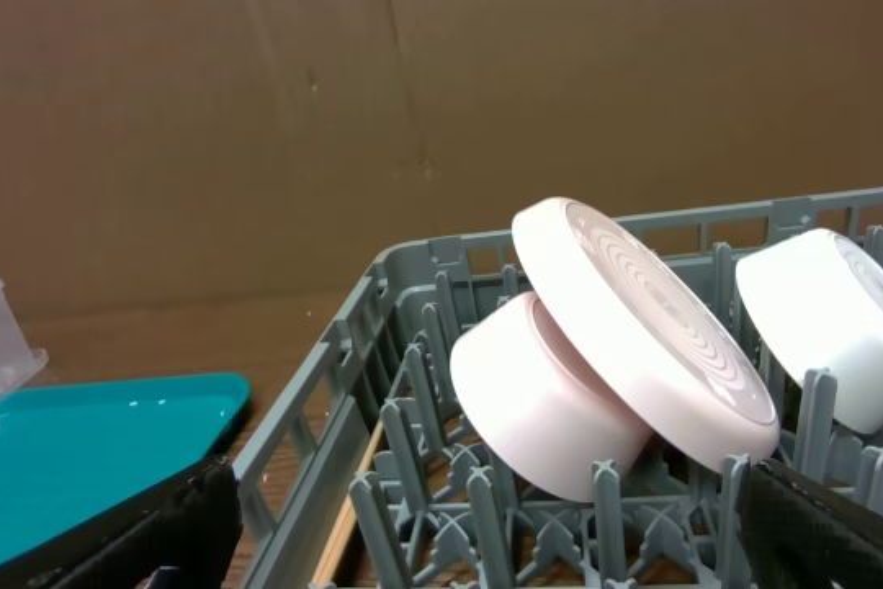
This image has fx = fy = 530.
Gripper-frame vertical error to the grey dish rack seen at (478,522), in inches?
Down by 4.5 inches
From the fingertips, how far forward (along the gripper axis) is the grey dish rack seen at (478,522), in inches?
About 3.7 inches
